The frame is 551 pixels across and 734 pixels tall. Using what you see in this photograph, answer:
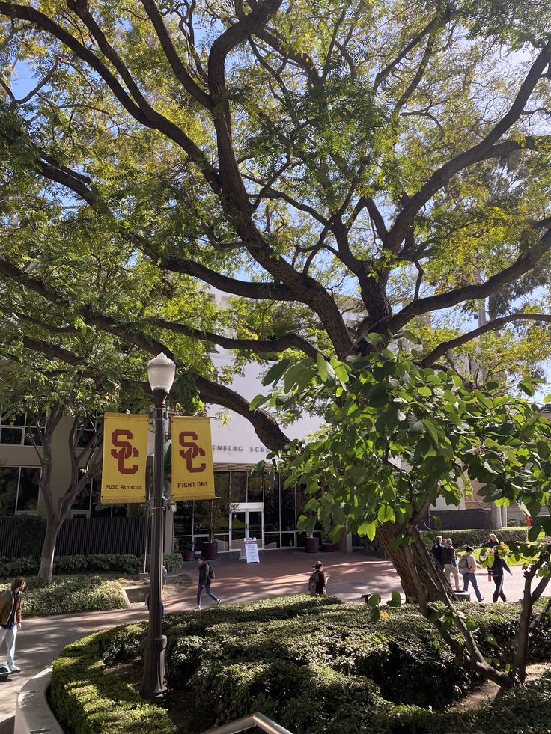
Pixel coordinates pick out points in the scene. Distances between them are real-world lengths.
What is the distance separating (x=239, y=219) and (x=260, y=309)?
4.73 meters

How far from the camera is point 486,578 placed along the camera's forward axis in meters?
20.0

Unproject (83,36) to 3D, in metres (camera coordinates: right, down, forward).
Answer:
(-3.57, -6.16, 10.49)

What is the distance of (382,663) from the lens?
647cm

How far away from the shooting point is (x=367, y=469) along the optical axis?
3938mm

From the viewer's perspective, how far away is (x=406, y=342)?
18562 mm

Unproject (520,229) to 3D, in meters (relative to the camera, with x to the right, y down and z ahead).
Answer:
(4.30, -2.42, 9.90)

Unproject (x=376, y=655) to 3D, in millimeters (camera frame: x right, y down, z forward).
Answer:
(1151, 3303, 6445)

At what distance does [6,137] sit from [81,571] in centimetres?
1498

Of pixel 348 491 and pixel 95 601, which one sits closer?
pixel 348 491

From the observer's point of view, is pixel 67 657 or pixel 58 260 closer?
pixel 67 657

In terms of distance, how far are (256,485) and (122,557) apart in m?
9.87

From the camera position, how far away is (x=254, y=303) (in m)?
14.6

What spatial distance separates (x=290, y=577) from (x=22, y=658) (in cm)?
1133

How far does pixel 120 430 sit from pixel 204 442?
130cm

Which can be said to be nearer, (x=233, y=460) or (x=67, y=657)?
(x=67, y=657)

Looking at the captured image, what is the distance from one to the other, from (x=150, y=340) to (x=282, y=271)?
2.62 meters

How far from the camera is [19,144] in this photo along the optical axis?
26.4 feet

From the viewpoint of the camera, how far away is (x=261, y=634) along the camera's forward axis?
23.6 ft

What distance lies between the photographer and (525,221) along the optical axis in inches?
393

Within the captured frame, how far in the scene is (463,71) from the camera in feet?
37.2

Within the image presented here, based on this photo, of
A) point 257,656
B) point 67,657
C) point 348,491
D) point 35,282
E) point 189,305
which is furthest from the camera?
point 189,305

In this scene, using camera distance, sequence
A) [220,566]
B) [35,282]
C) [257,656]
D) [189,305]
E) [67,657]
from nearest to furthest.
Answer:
1. [257,656]
2. [67,657]
3. [35,282]
4. [189,305]
5. [220,566]
